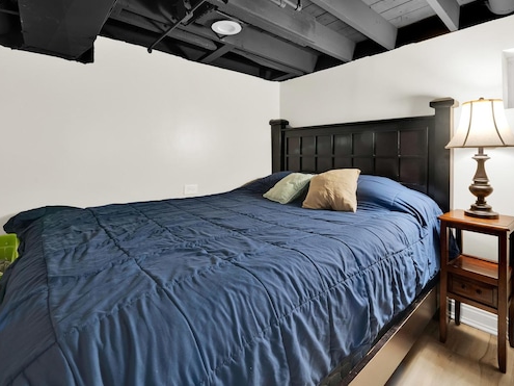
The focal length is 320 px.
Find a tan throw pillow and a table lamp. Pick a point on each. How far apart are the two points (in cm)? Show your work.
Tan throw pillow: at (333, 190), depth ≈ 192.7 cm
Table lamp: at (480, 137), depth ≈ 166.4 cm
Difference in the image plane ≈ 75.5 cm
Depth difference = 192.7 - 166.4 = 26.3 cm
Distance = sqrt(difference in the image plane^2 + depth difference^2) = sqrt(75.5^2 + 26.3^2) = 79.9 cm
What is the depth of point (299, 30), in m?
2.098
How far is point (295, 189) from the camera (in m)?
2.195
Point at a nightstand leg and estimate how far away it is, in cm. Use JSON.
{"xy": [443, 281], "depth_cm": 171.4}
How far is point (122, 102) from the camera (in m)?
2.245
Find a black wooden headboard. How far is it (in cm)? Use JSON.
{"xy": [374, 150], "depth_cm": 236.3}
